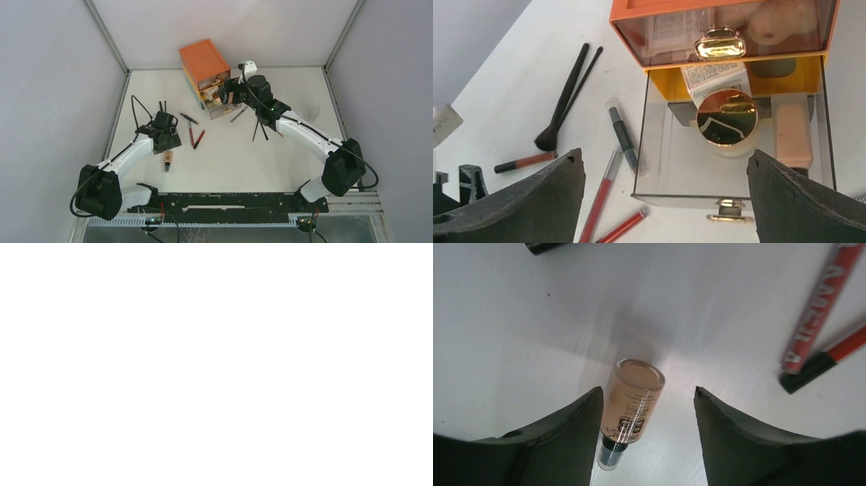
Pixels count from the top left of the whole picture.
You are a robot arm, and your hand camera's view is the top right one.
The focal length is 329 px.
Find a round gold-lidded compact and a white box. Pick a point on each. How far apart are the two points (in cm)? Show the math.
Round gold-lidded compact: pixel (727, 118), depth ≈ 30.2 cm
White box: pixel (714, 75), depth ≈ 30.1 cm
Difference across the image ≈ 4.1 cm
Depth difference = 30.2 - 30.1 = 0.1 cm
Distance = sqrt(difference across the image^2 + depth difference^2) = sqrt(4.1^2 + 0.1^2) = 4.1 cm
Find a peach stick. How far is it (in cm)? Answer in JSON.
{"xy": [794, 135], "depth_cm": 28.6}
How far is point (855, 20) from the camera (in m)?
0.431
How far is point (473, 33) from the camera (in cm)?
64.3
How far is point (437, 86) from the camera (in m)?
0.625
